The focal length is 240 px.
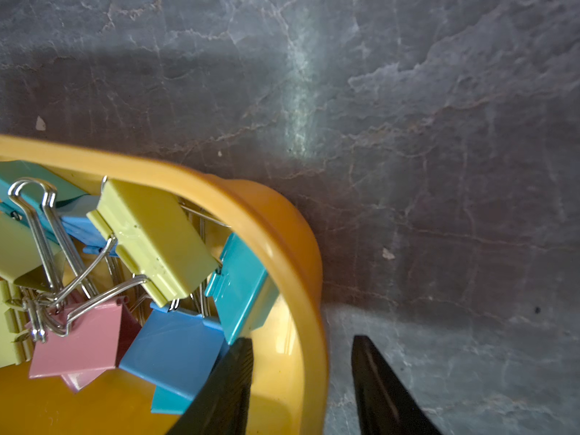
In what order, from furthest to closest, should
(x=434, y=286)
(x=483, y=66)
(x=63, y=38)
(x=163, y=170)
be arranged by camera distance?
(x=63, y=38) → (x=434, y=286) → (x=483, y=66) → (x=163, y=170)

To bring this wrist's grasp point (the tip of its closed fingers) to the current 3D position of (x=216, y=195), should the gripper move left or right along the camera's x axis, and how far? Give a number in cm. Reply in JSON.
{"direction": "left", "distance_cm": 2.3}

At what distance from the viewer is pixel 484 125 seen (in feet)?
0.303

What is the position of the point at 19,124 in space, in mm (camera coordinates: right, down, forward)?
(-177, -57, 166)

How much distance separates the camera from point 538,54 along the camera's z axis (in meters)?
0.083

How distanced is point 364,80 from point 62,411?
24.8cm

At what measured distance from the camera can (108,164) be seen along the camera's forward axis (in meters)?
0.069

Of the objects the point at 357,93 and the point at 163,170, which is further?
the point at 357,93

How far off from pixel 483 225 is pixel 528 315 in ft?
0.137

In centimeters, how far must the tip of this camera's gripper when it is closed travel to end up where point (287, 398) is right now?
6.8

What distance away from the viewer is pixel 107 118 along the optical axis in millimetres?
144

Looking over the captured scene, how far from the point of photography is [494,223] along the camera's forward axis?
9.8 centimetres

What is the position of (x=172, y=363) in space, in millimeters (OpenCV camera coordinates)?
(-56, 65, 120)

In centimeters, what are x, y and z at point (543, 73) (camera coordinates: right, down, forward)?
(9.2, -4.9, 8.4)

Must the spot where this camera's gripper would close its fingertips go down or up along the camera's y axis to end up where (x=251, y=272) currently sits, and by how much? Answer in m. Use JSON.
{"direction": "up", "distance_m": 0.028}

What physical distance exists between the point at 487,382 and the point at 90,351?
197mm

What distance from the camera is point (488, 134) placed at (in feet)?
0.303

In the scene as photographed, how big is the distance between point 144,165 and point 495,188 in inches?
4.96

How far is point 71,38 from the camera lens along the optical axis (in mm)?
140

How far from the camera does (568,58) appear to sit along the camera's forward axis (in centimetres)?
8.1

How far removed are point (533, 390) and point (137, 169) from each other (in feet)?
0.585

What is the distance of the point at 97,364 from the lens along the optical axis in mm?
128

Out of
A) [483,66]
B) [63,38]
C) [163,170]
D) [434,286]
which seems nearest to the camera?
[163,170]

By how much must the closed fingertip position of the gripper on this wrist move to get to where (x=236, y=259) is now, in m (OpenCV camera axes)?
(-0.029, -0.032, 0.019)

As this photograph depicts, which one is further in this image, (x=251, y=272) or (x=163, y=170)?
(x=251, y=272)

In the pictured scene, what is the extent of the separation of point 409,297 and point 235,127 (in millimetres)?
114

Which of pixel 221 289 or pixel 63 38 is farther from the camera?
pixel 63 38
